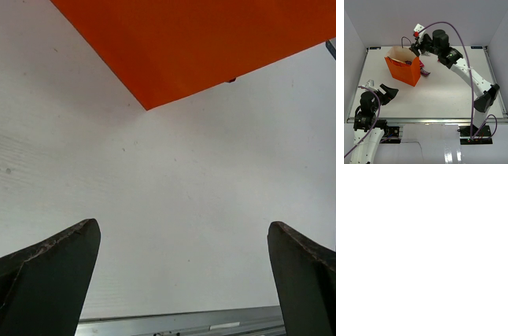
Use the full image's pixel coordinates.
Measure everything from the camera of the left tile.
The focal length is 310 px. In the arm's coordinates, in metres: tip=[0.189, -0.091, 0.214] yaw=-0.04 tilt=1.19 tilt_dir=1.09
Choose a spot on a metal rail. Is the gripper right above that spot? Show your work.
Metal rail: at (176, 329)
Spot straight below the gripper: (30, 225)
Gap right in the picture ~ 0.192 m
Gap up in the picture ~ -0.135 m
Picture right, in the arm's axes = (cos(yaw), sin(yaw)) = (cos(-0.04), sin(-0.04)) = (0.999, -0.040)
Picture up, in the arm's axes = (-sin(yaw), cos(yaw)) = (0.040, 0.999)
Move = gap right * picture right + gap up * picture up = 0.192 * (0.999, -0.040) + (-0.135) * (0.040, 0.999) = (0.186, -0.143) m
Goal = tip + move = (0.189, -0.091) + (0.186, -0.143) = (0.375, -0.234) m
Distance to move = sqrt(0.186**2 + (-0.143)**2) = 0.235 m
Lined up (within 0.02 m)? 0.235 >= 0.02, so no
